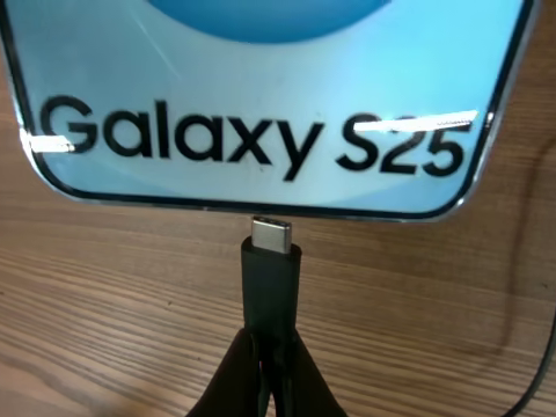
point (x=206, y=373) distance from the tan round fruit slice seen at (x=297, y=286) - no tan round fruit slice in view
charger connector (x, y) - (x=272, y=272)
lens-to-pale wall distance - no pale wall in view
